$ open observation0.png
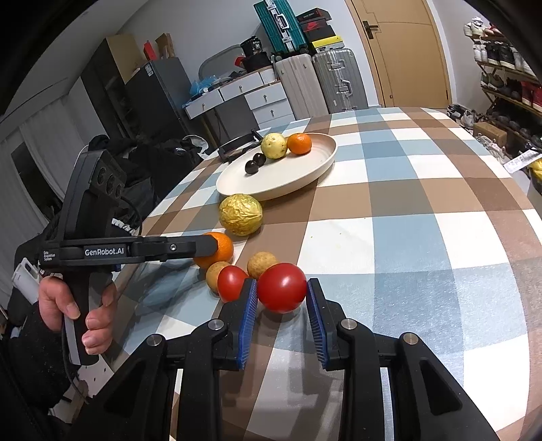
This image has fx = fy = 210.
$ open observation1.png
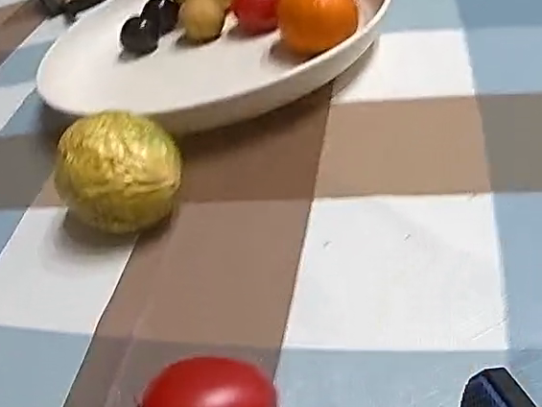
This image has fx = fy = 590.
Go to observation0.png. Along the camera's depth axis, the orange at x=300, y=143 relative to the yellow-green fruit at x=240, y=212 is farther.
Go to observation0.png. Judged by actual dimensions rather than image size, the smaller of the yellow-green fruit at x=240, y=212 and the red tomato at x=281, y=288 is the red tomato.
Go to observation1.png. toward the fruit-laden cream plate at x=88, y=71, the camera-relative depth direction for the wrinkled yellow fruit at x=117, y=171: farther
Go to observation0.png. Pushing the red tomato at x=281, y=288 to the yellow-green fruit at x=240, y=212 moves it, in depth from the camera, farther
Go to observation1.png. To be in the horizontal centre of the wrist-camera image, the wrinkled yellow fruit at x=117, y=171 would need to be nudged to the right.
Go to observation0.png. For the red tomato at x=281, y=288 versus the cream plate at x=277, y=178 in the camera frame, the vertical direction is down.
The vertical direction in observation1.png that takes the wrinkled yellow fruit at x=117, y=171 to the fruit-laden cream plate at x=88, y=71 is up.
